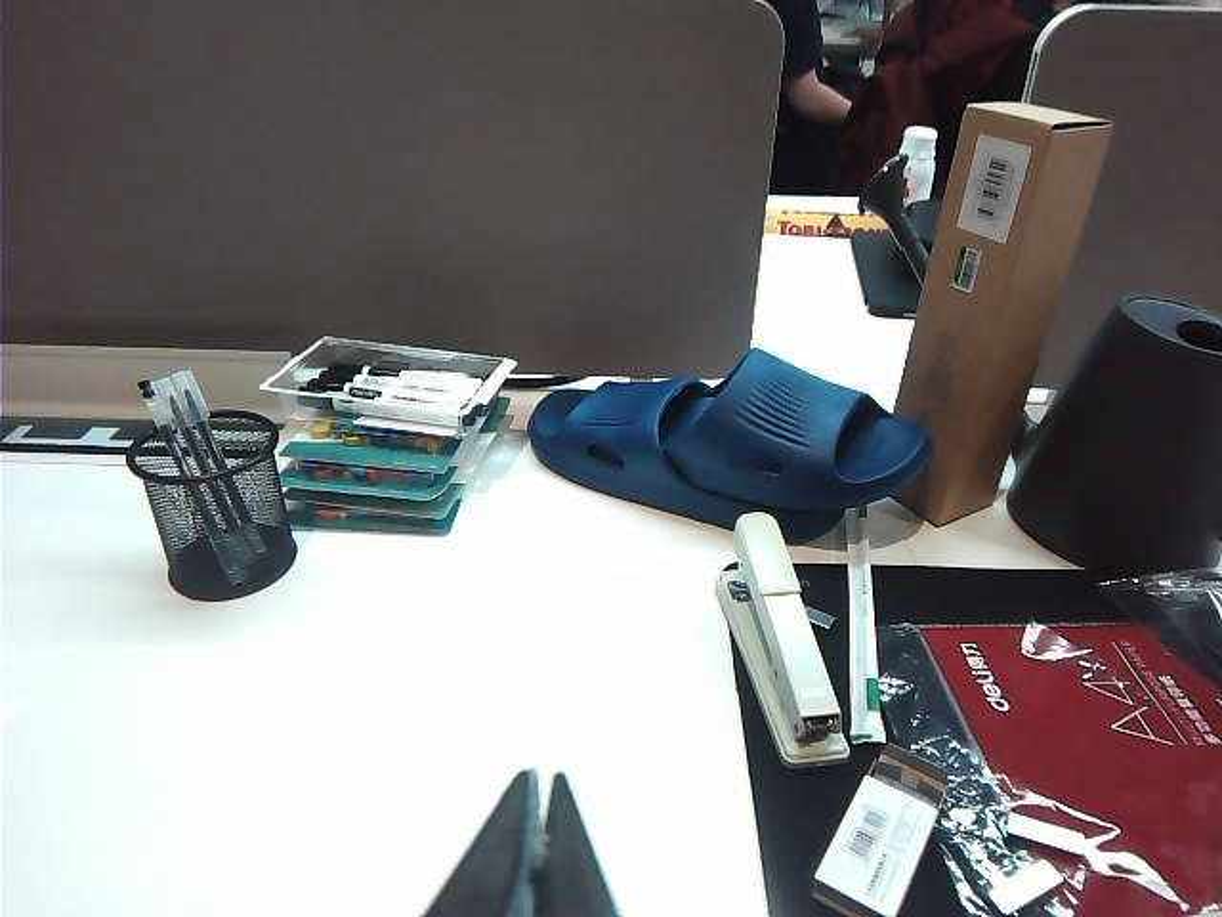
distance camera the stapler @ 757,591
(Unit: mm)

519 millimetres

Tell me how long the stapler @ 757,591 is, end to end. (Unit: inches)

5.9 inches

